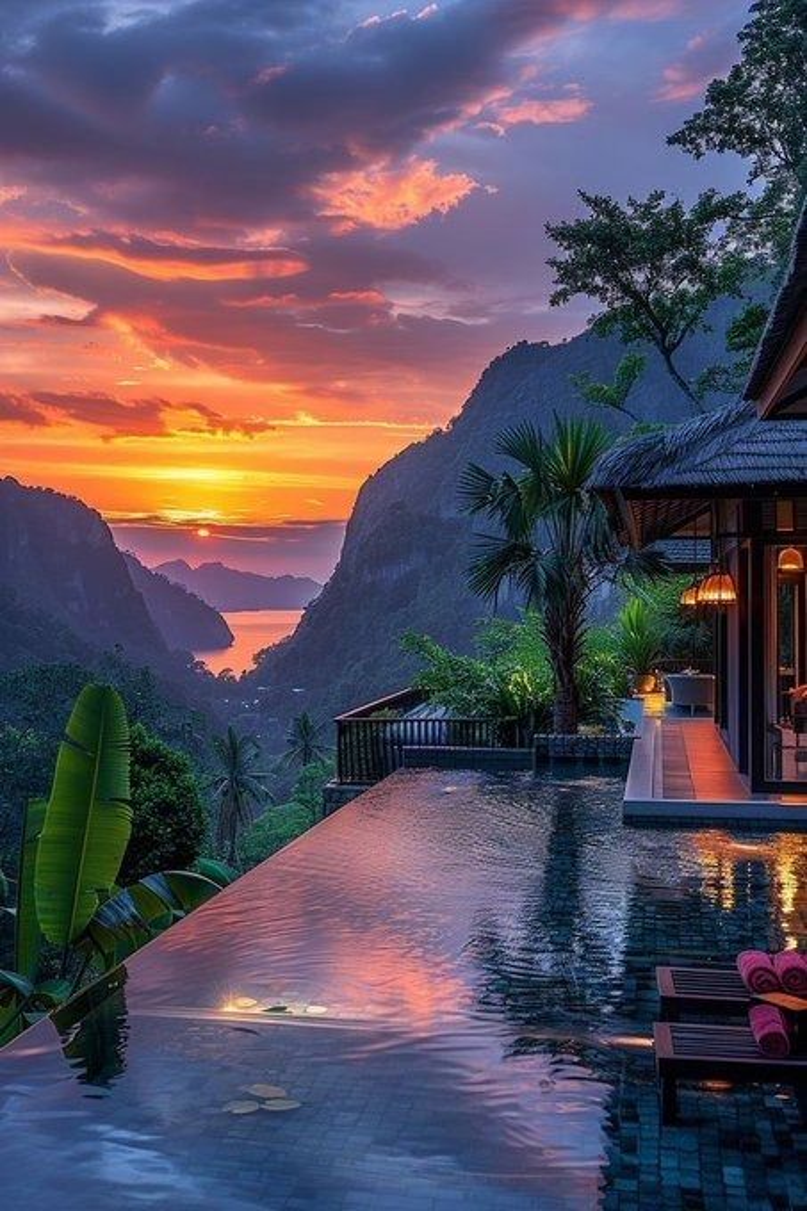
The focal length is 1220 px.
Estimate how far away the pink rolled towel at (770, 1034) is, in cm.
467.2
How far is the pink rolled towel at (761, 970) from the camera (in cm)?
513.9
